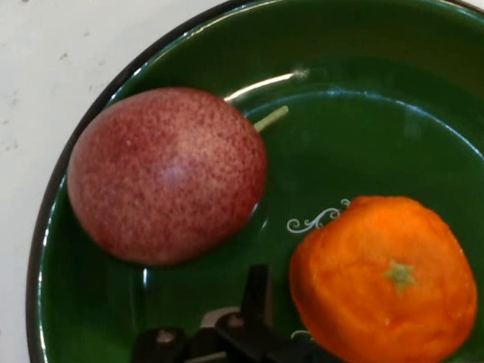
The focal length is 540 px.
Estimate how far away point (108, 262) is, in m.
0.214
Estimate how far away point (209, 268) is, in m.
0.222
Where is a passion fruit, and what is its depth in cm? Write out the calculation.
Location: (167, 174)
Opposite edges: (78, 221), (253, 125)
Size in the image = sqrt((253 - 78)^2 + (221 - 125)^2) = 200 px
Physical size: about 6.6 cm
Distance from the camera = focal length * physical size / size in the image = 540 * 6.6 / 200 = 17.8 cm
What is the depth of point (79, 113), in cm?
23.5
